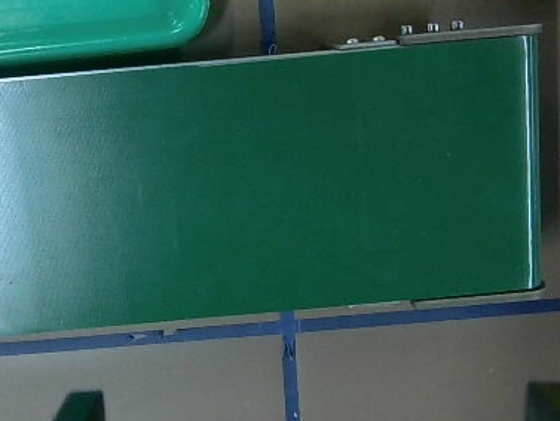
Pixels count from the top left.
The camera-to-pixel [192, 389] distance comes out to 504 mm.
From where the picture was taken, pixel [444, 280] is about 413 mm away.
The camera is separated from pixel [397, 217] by 401 mm.
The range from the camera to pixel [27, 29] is 429 mm.
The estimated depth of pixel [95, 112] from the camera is 378 mm.
